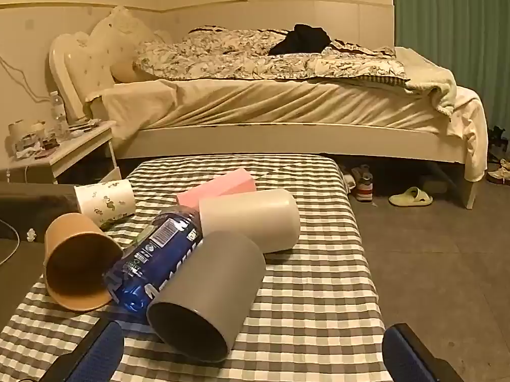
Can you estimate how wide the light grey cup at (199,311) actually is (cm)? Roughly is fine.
I'd say 7 cm.
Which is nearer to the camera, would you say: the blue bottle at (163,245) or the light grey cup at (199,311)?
Looks like the light grey cup.
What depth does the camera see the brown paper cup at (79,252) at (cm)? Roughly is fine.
Somewhere near 33 cm.
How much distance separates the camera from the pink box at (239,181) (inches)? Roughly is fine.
I'd estimate 15 in.
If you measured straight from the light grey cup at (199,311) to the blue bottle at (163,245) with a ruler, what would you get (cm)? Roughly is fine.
About 9 cm.
